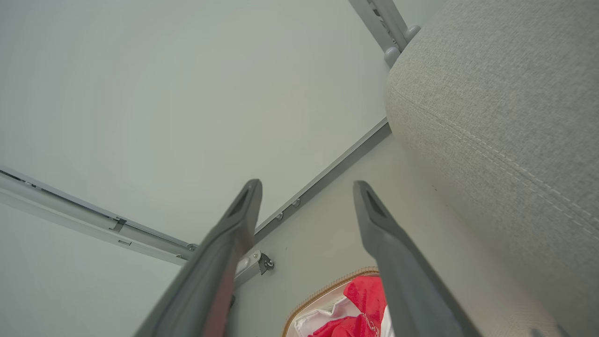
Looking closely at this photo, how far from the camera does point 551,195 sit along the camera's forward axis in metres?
0.15

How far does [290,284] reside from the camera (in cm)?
73.0

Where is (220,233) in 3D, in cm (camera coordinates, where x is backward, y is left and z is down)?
(-7.9, 2.7, 2.3)

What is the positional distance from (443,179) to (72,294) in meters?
0.84

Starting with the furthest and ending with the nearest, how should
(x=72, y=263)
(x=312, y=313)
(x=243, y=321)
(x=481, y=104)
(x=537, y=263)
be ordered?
(x=243, y=321)
(x=72, y=263)
(x=312, y=313)
(x=481, y=104)
(x=537, y=263)

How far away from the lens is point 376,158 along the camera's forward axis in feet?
2.44

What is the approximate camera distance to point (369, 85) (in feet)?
2.08

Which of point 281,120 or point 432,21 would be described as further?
point 281,120

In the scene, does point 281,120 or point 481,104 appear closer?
point 481,104

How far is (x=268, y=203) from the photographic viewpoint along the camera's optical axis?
2.752 feet

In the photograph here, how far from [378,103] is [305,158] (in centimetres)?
27.3

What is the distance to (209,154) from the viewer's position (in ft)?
2.27

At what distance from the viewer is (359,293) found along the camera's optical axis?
0.39 m

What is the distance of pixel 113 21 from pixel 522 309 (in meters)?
0.92

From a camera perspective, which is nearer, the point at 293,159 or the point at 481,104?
the point at 481,104

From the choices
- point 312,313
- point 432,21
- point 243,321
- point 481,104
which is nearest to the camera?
point 481,104

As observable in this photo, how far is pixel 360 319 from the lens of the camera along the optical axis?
0.41 metres

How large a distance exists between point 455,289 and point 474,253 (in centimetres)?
7.7

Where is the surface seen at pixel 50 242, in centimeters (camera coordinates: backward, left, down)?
(-57.3, 65.3, 19.6)

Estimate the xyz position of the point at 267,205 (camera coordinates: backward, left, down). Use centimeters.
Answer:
(-84.4, 11.3, 13.9)

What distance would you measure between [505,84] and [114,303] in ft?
2.92

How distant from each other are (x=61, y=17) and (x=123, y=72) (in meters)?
0.15

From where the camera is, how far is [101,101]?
0.56m
